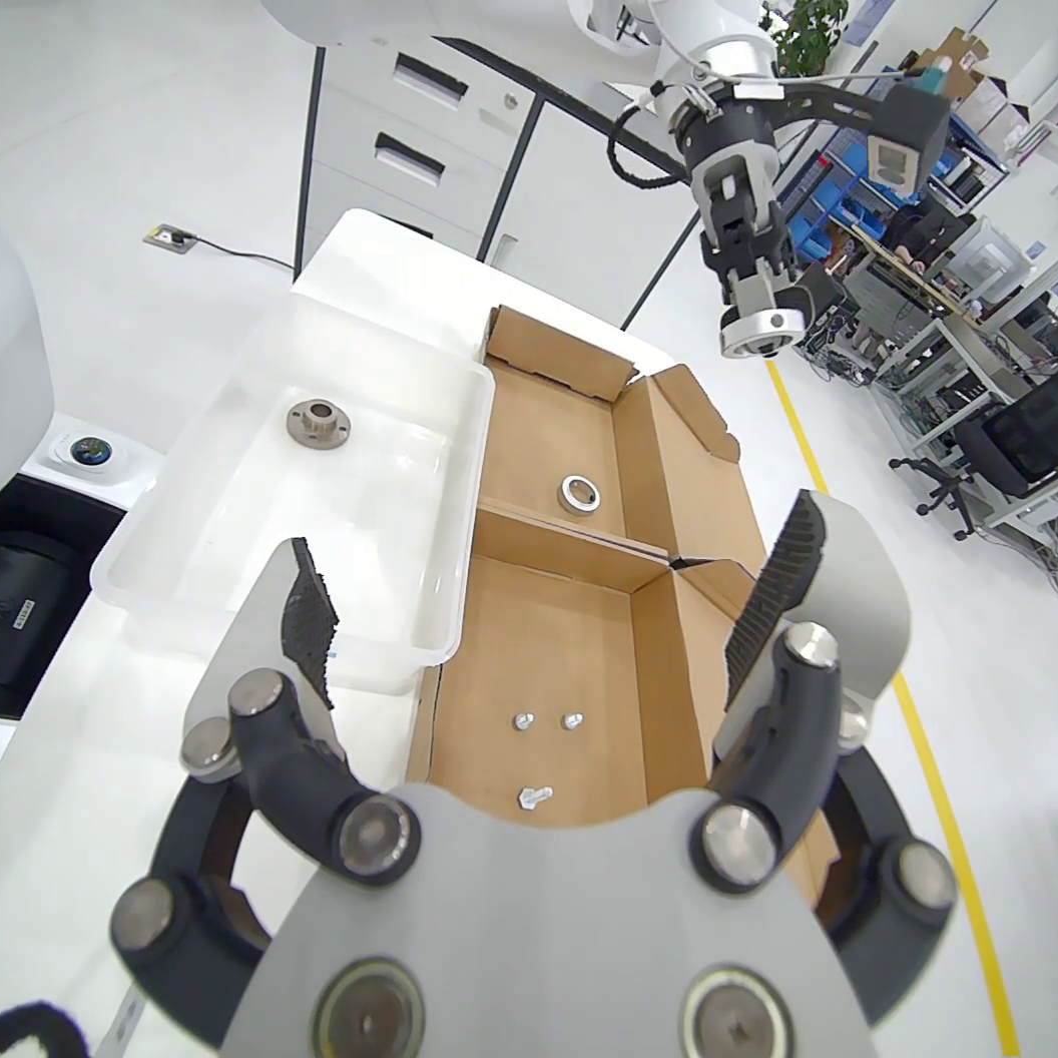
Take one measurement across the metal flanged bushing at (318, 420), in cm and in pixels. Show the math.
True span ~ 4.7 cm
Opposite edges: (318, 399), (318, 448)
Span in the image = 448 - 399 = 49 px
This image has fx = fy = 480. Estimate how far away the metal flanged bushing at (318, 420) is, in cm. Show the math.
Depth = focal length * true span / span in the image = 480 * 4.7 / 49 = 46.0 cm
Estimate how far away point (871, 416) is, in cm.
346.1
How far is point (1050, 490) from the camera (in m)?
2.699
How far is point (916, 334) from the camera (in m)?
3.797
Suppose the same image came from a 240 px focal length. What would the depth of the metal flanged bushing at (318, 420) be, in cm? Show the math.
Depth = focal length * true span / span in the image = 240 * 4.7 / 49 = 23.0 cm
